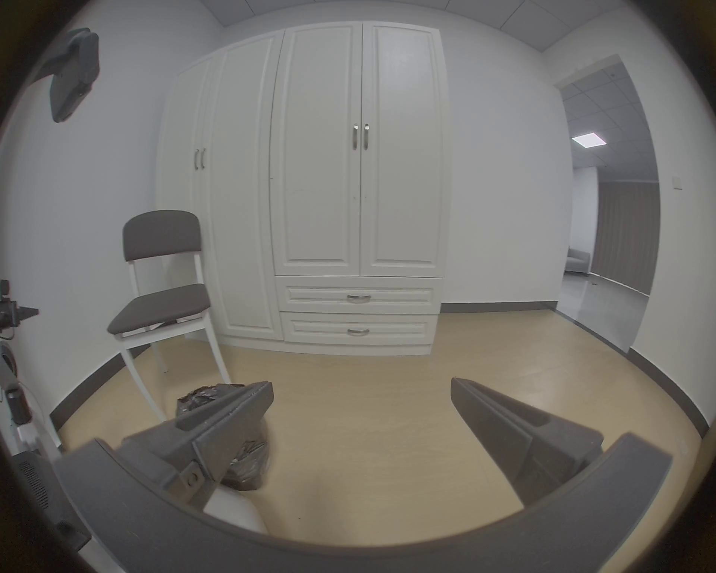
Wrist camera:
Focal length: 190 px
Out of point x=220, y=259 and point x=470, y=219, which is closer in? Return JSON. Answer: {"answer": "point x=220, y=259"}
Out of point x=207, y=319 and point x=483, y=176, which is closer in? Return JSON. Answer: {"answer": "point x=207, y=319"}
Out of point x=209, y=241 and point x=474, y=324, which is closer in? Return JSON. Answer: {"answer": "point x=209, y=241"}
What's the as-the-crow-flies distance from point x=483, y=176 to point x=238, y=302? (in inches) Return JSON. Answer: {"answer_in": 71.2}
